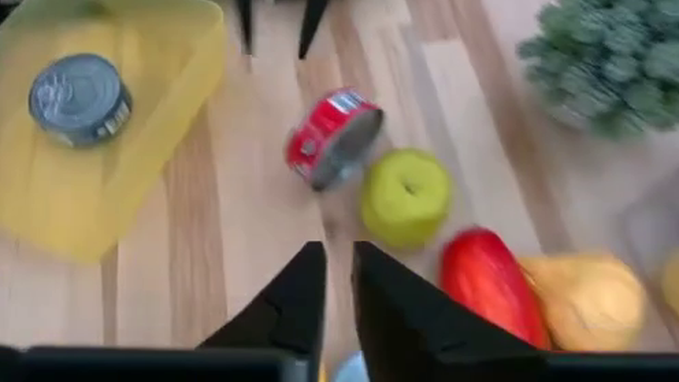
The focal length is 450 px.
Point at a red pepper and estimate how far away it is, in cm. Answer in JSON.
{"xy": [490, 282], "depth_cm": 30.5}
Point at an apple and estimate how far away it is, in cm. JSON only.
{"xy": [407, 197], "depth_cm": 32.3}
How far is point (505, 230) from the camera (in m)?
0.375
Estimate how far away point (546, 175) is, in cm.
39.3
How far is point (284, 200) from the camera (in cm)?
39.5
